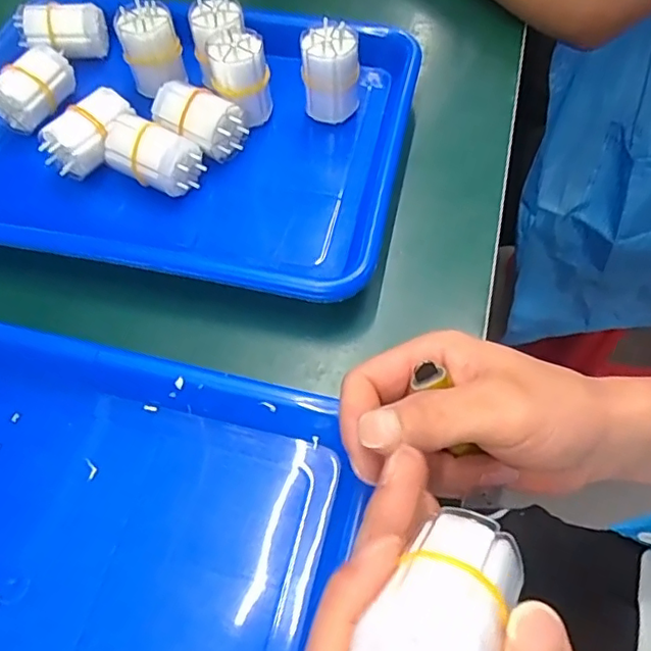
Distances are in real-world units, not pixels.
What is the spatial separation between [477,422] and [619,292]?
64.3 cm

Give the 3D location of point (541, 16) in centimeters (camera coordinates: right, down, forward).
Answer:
(17.5, -25.1, 48.0)

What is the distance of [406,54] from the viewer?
0.447m

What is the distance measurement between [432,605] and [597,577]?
292mm

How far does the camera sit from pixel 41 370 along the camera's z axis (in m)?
0.345

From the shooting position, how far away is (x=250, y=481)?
31.6 centimetres

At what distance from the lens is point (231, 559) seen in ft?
0.971

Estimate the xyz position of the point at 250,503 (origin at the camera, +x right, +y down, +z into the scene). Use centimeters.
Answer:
(-3.9, 9.4, 31.0)

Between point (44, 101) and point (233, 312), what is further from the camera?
point (44, 101)

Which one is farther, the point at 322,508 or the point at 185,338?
the point at 185,338

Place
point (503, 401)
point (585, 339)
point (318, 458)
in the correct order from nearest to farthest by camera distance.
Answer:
1. point (503, 401)
2. point (318, 458)
3. point (585, 339)

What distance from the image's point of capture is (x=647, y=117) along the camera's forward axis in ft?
1.865

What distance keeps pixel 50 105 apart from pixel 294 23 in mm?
194

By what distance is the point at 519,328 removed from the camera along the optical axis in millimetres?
801

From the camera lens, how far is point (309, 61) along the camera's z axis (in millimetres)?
397

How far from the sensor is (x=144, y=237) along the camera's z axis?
40.1 centimetres

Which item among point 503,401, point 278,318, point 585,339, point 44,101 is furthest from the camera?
point 585,339

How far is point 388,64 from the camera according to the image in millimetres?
459

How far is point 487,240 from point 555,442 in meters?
0.177

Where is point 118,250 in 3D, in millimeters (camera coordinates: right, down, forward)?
(-125, -46, 358)

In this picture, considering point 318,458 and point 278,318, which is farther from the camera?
point 278,318

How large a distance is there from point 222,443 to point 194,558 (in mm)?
61

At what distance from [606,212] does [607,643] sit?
463 mm
